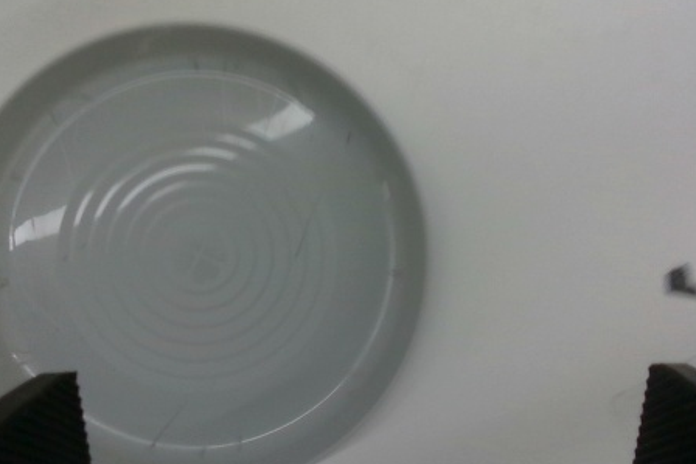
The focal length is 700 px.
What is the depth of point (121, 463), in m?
0.28
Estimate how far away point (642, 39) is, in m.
0.30
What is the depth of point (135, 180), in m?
0.28
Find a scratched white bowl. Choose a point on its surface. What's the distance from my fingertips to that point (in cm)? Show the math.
Where the fingertips would meet: at (371, 425), depth ≈ 11.9 cm
Scratched white bowl: at (185, 242), depth ≈ 28.2 cm
Ahead = object depth − fingertip depth = 28.2 − 11.9 = 16.3 cm
Right of the fingertips ≈ -6.5 cm
Down from the fingertips ≈ -2.9 cm
Distance = √(ahead² + right² + down²) = √(16.3² + (-6.5)² + (-2.9)²) = 17.8 cm
